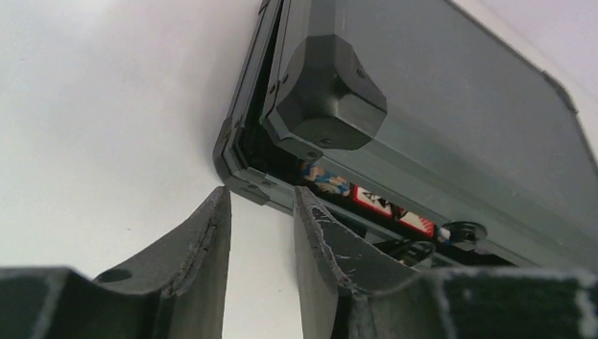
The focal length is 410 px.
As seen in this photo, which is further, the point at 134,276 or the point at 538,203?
the point at 538,203

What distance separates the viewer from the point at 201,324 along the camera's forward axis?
79 millimetres

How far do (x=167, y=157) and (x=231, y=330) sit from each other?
125mm

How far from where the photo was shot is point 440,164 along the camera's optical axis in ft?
0.804

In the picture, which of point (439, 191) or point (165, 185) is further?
point (165, 185)

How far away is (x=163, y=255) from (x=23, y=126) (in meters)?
0.211

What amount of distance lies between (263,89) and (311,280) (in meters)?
0.207

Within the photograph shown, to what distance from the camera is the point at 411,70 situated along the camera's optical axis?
0.857 feet

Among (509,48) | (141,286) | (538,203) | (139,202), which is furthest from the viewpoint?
(509,48)

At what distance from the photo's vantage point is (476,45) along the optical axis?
0.349 m

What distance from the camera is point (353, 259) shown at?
85mm

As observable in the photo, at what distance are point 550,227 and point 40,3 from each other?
1.255 feet

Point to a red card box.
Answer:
(380,204)

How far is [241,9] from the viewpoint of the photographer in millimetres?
364

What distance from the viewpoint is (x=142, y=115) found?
28.2cm

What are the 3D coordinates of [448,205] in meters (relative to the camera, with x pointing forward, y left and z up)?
(0.267, -0.093, -0.022)

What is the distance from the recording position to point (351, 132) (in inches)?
8.44

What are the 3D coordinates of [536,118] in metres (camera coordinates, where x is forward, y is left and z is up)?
(0.355, -0.196, 0.043)
